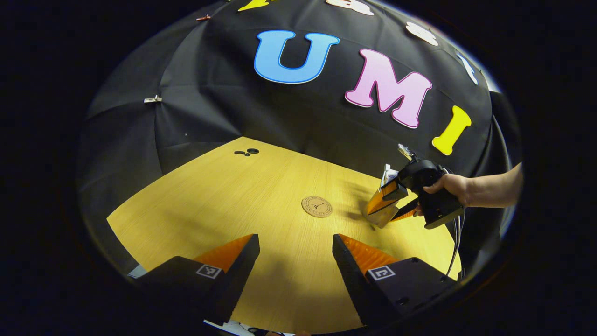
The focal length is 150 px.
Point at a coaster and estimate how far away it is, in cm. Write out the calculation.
Location: (315, 206)
Opposite edges: (302, 199), (331, 213)
Apparent size = √((331 − 302)² + (213 − 199)²) = 32 px
True size ≈ 9.0 cm
Depth = focal length × true size ÷ apparent size = 150 × 9.0 ÷ 32 = 42.2 cm
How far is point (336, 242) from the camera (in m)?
0.14
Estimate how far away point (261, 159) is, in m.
0.55
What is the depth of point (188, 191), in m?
0.30
